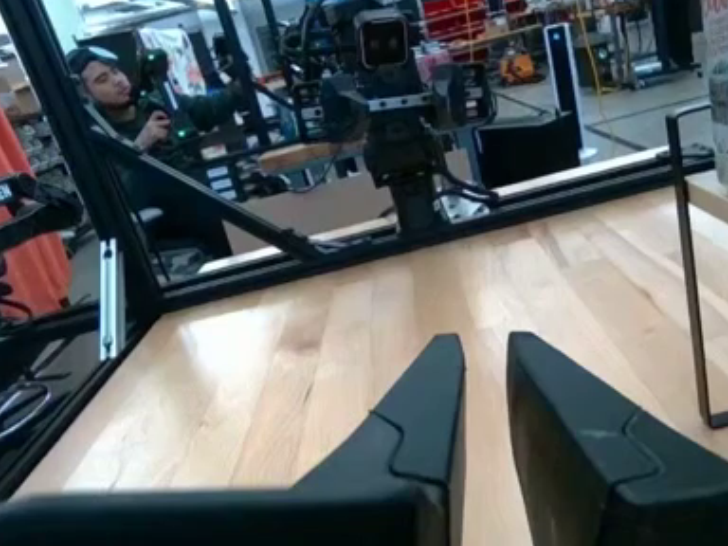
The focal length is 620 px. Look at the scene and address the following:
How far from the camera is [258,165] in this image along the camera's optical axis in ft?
7.247

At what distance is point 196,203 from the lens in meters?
0.776

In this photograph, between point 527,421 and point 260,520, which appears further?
point 527,421

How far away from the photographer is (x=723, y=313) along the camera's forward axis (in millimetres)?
425

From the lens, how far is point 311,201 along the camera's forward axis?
2144mm

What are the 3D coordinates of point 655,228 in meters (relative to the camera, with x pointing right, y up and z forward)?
(0.300, 0.046, 0.605)

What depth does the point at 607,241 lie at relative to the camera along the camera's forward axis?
61.1 cm

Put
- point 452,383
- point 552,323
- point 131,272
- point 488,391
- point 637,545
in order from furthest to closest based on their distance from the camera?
point 131,272, point 552,323, point 488,391, point 452,383, point 637,545

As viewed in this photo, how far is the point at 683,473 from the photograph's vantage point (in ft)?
0.194

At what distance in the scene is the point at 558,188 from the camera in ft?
2.576

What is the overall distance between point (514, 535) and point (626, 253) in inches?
14.08

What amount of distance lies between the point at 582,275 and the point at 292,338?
11.20 inches

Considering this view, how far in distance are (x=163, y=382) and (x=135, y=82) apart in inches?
89.87

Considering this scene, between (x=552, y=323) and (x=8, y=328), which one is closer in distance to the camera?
(x=552, y=323)

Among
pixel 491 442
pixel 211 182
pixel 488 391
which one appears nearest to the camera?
pixel 491 442

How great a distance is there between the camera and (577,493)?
7.0 cm

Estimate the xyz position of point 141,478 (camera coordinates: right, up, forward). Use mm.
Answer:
(-157, -147, 458)

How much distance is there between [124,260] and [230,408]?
1.126 feet

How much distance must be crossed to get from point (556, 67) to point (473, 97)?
3.694 m

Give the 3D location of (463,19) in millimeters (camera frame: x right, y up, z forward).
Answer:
(769, 1937, 4638)

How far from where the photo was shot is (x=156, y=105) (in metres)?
2.552

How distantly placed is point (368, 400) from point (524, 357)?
0.378m
